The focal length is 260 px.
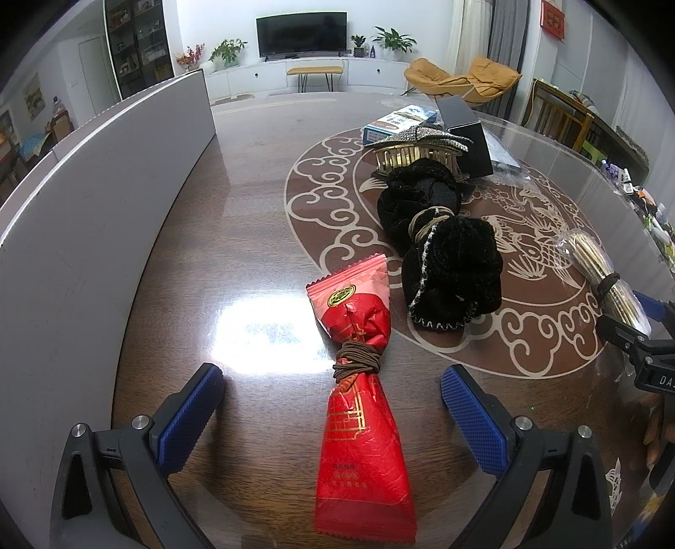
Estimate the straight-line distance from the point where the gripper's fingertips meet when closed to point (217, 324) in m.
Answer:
0.064

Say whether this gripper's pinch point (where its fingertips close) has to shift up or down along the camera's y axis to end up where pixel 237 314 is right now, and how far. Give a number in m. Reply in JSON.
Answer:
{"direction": "up", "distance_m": 0.022}

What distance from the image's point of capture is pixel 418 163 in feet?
0.504

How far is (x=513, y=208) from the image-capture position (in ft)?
0.629

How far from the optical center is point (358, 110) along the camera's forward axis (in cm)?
32.0

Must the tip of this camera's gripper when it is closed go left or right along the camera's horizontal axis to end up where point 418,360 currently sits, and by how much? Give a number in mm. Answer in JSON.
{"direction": "right", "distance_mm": 43}

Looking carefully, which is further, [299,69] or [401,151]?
[299,69]

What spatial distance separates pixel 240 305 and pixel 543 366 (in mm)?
183

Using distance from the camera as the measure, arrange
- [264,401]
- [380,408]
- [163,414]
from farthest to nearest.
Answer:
[264,401] → [380,408] → [163,414]

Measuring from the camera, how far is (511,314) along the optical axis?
0.132m

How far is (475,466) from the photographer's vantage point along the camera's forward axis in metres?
0.088

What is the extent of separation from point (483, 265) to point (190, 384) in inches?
5.20

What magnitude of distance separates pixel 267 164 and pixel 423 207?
6.39 inches

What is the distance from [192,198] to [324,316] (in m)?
0.177

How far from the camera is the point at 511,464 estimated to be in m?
0.045

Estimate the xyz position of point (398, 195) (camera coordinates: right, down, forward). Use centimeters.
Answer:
(4.0, -5.8, 14.5)

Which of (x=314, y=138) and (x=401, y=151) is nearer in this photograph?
(x=401, y=151)

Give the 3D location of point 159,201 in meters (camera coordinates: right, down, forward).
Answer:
(-0.141, -0.074, 0.170)

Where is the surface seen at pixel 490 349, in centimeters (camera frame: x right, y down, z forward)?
(8.8, 3.2, 12.1)

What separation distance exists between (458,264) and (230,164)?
234 millimetres

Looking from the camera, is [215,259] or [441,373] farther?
[215,259]

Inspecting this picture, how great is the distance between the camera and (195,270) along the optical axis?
15.3 centimetres

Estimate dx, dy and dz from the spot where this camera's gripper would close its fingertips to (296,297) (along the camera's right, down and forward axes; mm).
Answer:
(-19, -32, 10)

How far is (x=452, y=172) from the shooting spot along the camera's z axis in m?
0.158

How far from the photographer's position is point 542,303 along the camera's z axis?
0.136m

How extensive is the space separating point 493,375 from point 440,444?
0.047 m

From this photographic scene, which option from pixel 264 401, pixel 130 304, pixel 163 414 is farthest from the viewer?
pixel 130 304
